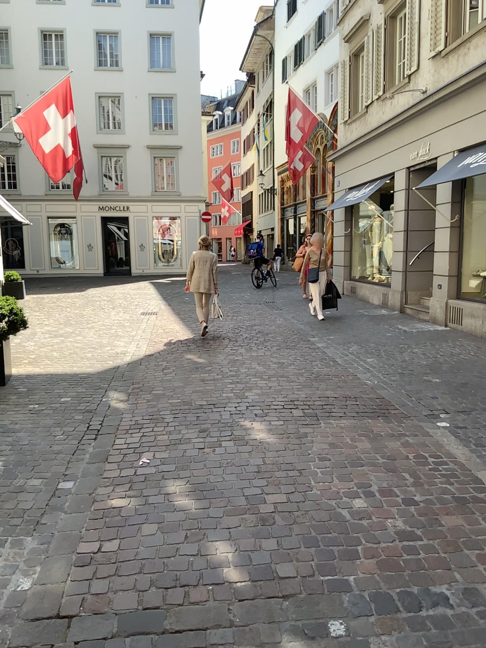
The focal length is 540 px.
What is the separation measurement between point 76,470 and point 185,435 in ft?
3.01

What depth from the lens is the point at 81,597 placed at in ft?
7.87

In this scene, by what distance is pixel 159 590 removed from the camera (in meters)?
2.43

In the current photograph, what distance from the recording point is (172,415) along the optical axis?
15.7 ft

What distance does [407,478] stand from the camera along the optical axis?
3.52 meters

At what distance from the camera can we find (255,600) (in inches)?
92.4

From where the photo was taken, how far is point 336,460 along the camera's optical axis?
378 cm

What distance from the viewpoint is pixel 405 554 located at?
267cm

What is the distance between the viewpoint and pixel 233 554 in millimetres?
2678

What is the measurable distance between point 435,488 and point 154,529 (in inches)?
68.8

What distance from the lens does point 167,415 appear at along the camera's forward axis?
4789mm

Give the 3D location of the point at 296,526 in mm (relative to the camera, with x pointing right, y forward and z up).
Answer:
(282, 2918, -1104)

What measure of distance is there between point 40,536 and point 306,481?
1599 mm

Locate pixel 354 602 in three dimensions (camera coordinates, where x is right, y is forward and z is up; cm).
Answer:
(47, 231, -120)

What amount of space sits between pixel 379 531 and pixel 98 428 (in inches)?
99.7

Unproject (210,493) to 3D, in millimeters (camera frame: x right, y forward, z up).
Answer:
(-208, 3309, -1051)
